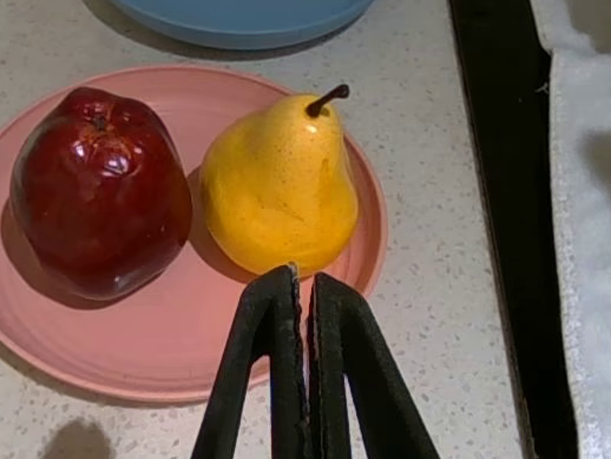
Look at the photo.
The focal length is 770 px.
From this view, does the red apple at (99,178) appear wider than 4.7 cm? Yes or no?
yes

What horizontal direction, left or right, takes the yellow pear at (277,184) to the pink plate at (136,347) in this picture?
left

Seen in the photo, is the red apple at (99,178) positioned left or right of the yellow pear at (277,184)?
left

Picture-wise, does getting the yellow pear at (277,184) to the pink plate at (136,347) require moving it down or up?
down

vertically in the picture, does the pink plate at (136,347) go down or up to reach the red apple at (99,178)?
up

